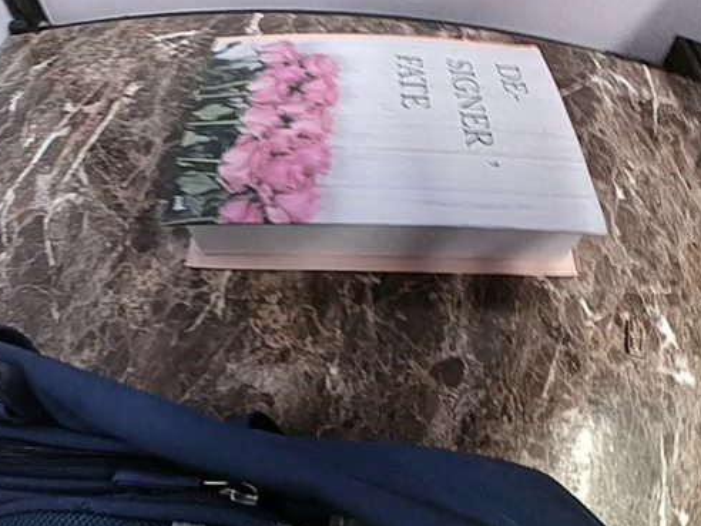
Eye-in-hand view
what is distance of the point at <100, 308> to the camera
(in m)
Somewhere near 0.247 m.
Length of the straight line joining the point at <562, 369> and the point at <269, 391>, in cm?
Roughly 14.7 cm.
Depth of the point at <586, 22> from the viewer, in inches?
Looks like 16.0 in.
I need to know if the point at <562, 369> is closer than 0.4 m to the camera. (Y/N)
Y
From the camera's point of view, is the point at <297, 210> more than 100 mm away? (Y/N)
Y
